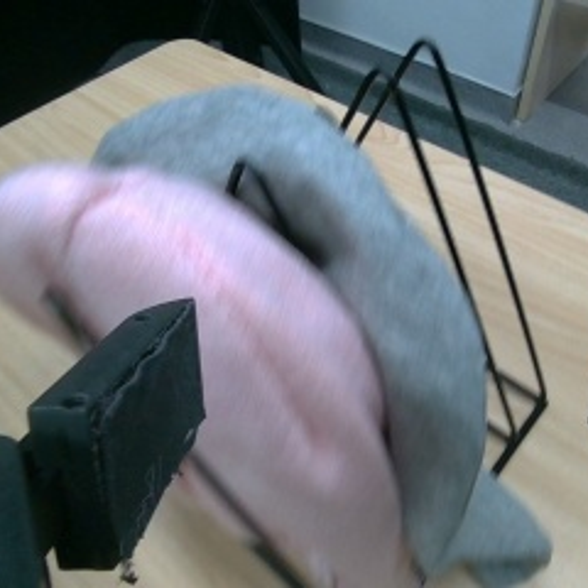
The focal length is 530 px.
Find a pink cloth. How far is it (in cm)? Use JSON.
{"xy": [126, 238], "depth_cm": 11.4}
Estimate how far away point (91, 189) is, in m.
0.116
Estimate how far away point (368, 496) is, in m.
0.143
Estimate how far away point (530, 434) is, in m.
0.285
